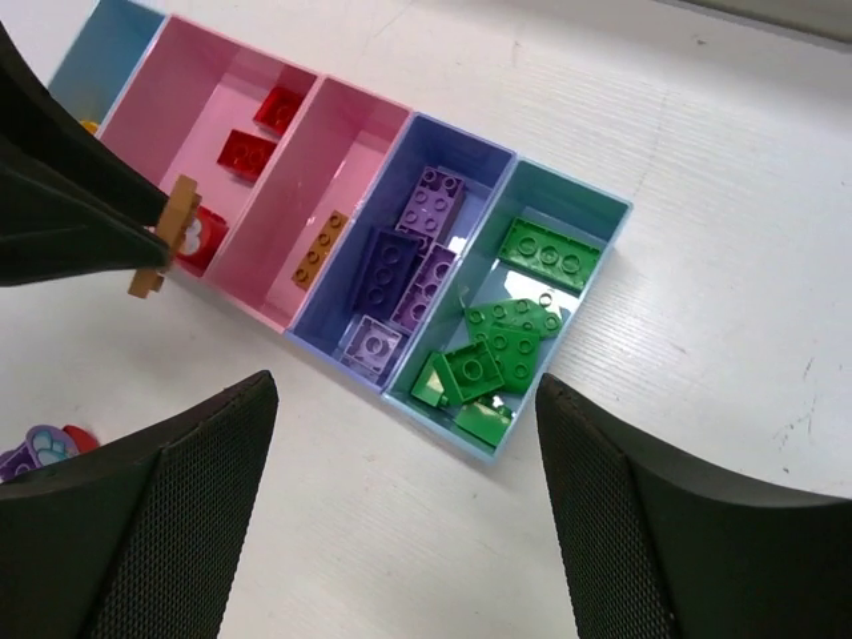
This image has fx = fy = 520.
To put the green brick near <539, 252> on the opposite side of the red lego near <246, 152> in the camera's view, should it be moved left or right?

left

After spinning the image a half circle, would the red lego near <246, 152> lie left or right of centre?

right

